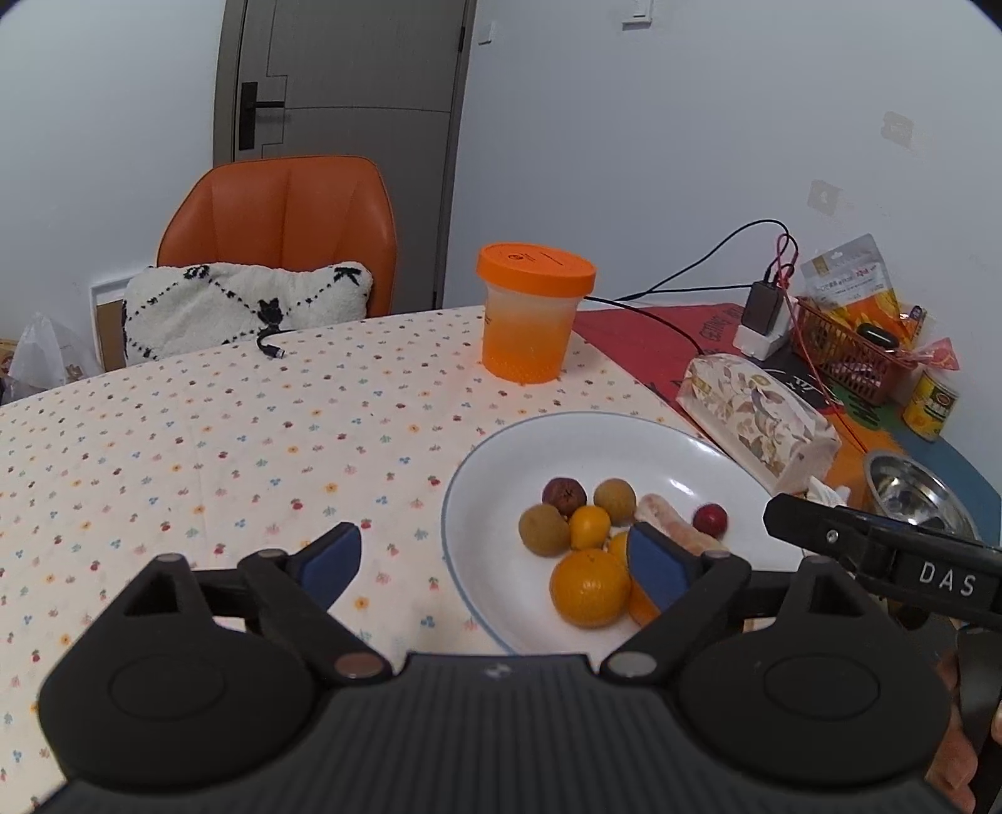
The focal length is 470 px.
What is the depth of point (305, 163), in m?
0.741
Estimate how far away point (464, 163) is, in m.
1.492
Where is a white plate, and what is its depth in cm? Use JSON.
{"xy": [501, 476], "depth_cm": 26.4}
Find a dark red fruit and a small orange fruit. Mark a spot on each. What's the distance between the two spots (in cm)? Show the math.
Dark red fruit: pixel (564, 493), depth ≈ 25.6 cm
Small orange fruit: pixel (589, 526), depth ≈ 23.7 cm
Offset across the image ≈ 1.8 cm
Depth offset = 25.6 - 23.7 = 1.9 cm
Straight-line distance = √(offset across the image² + depth offset²) = √(1.8² + 1.9²) = 2.6 cm
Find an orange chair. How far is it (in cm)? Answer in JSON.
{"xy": [281, 207], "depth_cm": 73.9}
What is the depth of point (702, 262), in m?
0.838
